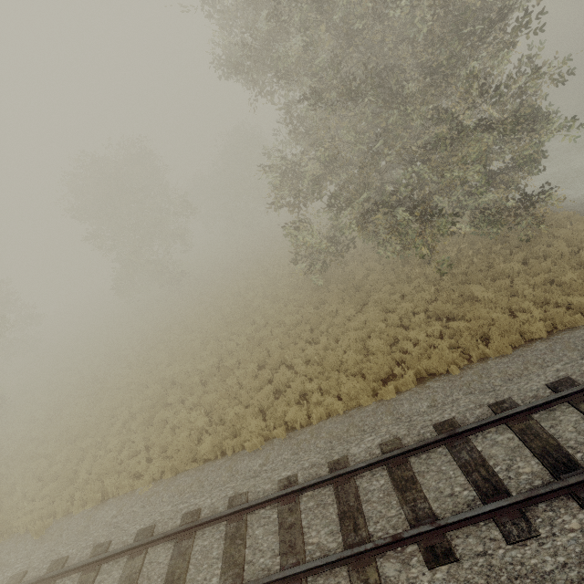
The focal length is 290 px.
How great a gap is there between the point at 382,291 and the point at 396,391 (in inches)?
253

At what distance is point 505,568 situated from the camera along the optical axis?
4.71 m

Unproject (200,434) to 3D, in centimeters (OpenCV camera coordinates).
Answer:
(-350, 545, 1115)

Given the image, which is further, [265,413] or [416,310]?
[416,310]

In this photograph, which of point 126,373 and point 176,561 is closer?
point 176,561

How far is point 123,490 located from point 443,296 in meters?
13.7

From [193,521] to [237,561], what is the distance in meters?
1.81

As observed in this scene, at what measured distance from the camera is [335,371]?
36.4ft

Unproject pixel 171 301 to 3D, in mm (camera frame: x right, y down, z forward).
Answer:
(-12292, 974, 29688)

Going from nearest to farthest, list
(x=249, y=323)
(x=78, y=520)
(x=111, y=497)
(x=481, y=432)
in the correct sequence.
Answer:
(x=481, y=432)
(x=78, y=520)
(x=111, y=497)
(x=249, y=323)

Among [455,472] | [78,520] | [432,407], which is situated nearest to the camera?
[455,472]

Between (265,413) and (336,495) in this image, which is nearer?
(336,495)

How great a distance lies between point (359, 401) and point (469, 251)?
9.48 m

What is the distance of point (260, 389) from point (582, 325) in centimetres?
1082

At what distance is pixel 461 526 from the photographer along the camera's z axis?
5301 millimetres

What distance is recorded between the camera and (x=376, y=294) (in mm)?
14453

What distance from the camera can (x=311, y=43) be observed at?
8516 millimetres

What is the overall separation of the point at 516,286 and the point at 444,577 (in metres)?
9.73

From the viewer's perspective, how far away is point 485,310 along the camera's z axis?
10.5 meters

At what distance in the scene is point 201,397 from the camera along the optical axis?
13.4 meters

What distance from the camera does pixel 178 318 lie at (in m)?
24.6

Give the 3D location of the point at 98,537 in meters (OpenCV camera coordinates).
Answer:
(-5.55, 7.03, 8.35)

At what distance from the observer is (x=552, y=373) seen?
282 inches
